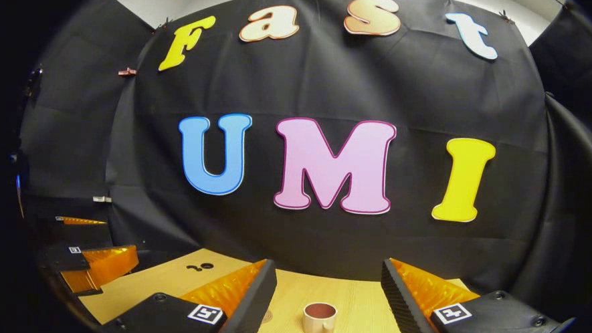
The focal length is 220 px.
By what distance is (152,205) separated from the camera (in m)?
0.87

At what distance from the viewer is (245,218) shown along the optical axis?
749 millimetres

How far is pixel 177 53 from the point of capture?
0.77 metres

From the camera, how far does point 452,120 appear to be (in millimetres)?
516

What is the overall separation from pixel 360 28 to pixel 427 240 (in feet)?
2.80

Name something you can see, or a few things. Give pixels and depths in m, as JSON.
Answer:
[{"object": "cup", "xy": [320, 322], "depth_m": 0.333}]

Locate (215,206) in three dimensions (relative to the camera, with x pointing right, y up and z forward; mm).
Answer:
(-317, -175, 780)

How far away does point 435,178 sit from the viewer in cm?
54.5

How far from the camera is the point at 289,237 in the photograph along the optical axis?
27.84 inches

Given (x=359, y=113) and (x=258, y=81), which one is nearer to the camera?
(x=359, y=113)

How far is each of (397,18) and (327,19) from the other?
0.852 feet

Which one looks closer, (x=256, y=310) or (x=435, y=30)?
(x=256, y=310)

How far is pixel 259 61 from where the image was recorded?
2.243 ft

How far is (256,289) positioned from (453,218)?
2.231 ft

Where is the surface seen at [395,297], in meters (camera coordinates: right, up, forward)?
(0.054, -0.087, 0.094)

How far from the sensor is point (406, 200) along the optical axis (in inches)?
22.65

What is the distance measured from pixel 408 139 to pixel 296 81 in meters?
0.41

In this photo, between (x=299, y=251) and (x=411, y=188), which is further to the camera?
(x=299, y=251)
